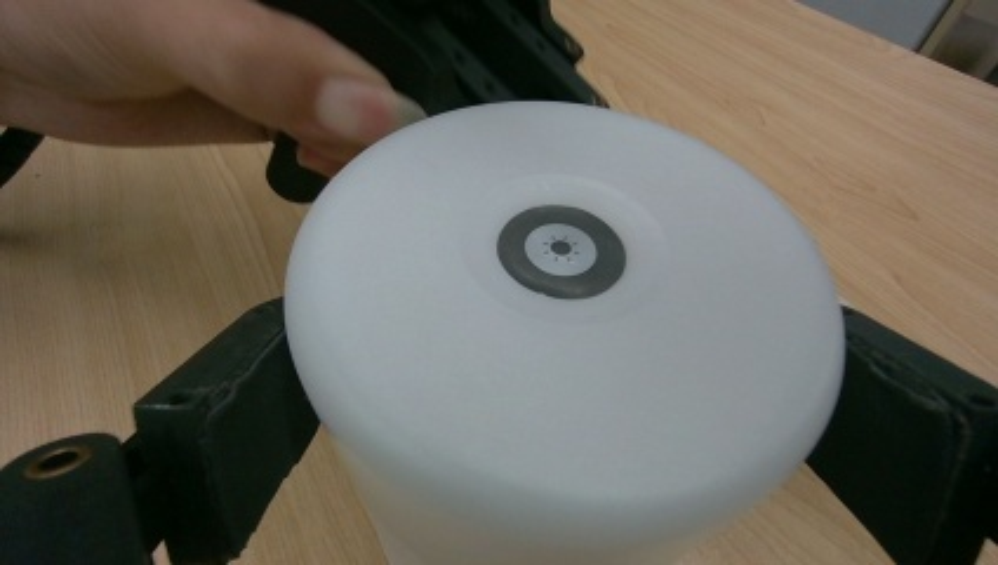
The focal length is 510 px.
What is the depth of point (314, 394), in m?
0.062
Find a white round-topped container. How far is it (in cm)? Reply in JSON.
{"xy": [563, 307], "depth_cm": 6.6}
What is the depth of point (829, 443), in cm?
7.7
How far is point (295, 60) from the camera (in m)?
0.108
